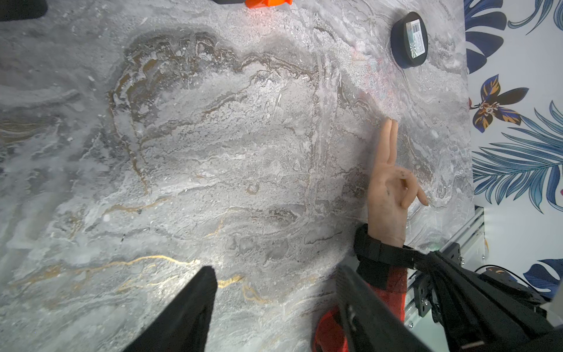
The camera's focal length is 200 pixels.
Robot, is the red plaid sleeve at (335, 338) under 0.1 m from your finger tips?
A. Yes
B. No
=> B. No
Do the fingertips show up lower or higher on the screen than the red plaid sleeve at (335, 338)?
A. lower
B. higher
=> B. higher
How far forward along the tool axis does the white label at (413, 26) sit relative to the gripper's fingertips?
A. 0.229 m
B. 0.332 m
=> B. 0.332 m
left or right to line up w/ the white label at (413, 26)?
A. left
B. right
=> B. right
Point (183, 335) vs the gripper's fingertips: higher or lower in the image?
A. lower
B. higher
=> A. lower
